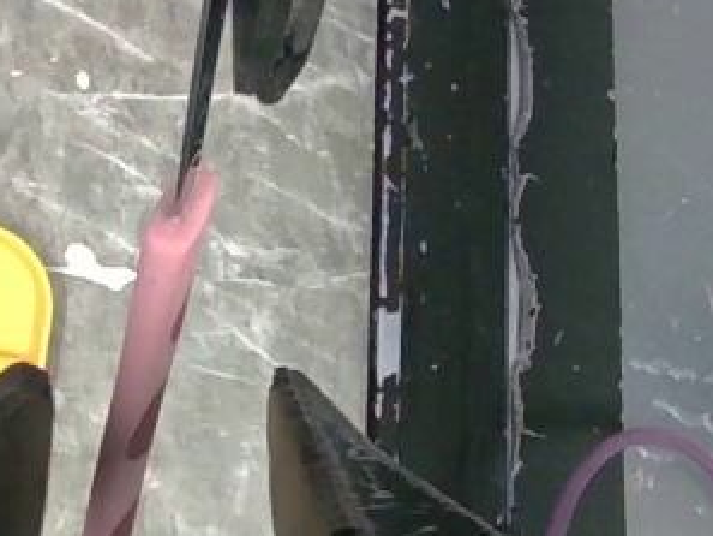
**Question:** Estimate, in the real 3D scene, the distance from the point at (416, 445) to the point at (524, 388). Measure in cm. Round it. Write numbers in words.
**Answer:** six centimetres

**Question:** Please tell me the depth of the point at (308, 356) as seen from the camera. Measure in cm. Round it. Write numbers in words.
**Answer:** forty-six centimetres

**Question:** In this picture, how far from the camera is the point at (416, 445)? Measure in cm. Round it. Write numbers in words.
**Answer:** forty-six centimetres

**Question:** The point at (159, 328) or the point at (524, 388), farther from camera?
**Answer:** the point at (524, 388)

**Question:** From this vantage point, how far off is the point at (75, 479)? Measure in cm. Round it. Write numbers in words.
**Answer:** forty-one centimetres

